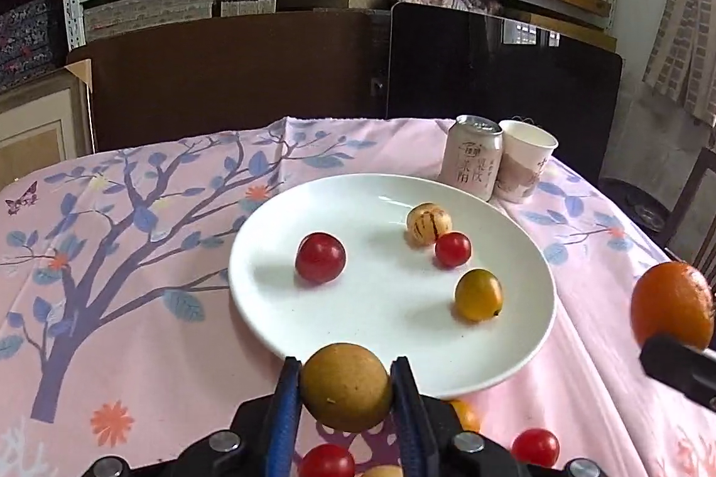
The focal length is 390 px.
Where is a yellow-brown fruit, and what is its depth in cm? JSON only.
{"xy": [346, 387], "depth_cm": 10.4}
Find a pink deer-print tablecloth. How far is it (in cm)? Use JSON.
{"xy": [143, 263], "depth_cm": 31.3}
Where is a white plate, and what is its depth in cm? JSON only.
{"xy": [532, 314], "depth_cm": 26.4}
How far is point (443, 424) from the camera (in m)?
0.087
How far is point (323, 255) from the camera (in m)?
0.282
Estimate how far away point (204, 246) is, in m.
0.340
